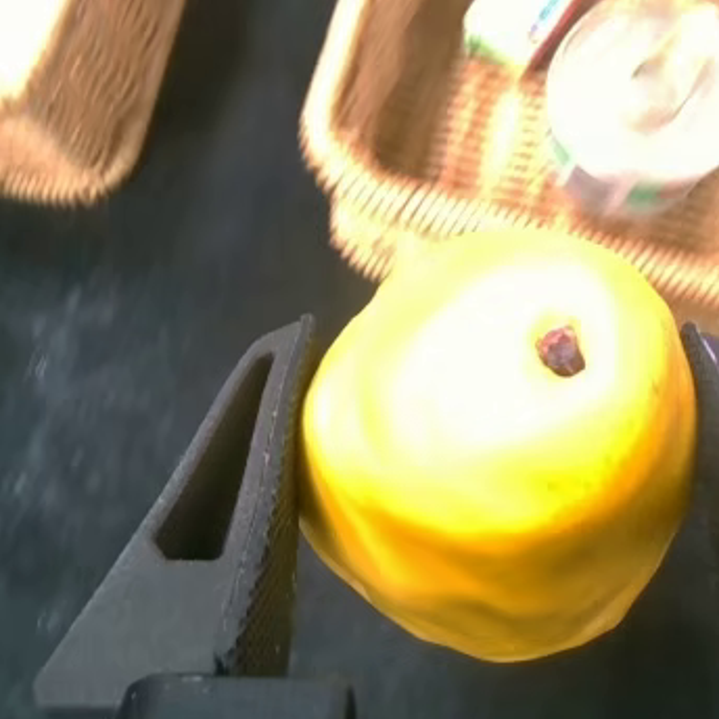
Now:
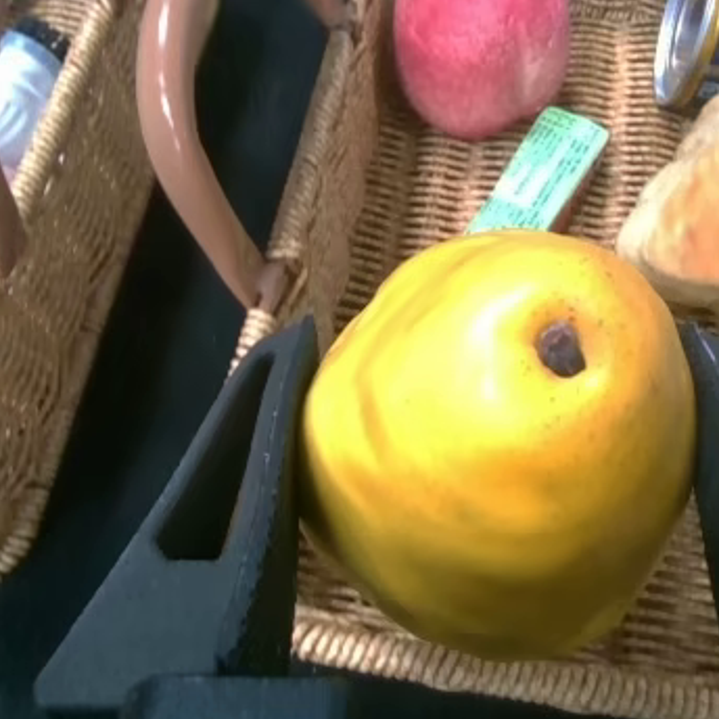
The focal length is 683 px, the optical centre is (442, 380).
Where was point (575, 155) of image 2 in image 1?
out of view
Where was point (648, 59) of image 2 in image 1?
out of view
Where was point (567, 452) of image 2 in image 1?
moved
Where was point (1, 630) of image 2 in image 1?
[111, 237]
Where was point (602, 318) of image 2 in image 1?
moved
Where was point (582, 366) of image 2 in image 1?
moved
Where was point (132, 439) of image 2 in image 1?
[222, 84]
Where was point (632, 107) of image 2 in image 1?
out of view
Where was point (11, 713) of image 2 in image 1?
[126, 304]
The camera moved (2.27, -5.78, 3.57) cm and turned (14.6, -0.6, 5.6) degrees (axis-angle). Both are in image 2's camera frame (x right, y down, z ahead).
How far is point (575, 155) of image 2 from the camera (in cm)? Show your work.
Match in image 1: out of view, so can't triangulate
Depth by eye ≈ 26.5 cm
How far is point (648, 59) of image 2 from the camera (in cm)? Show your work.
Match in image 1: out of view, so can't triangulate
Depth by eye ≈ 31.1 cm
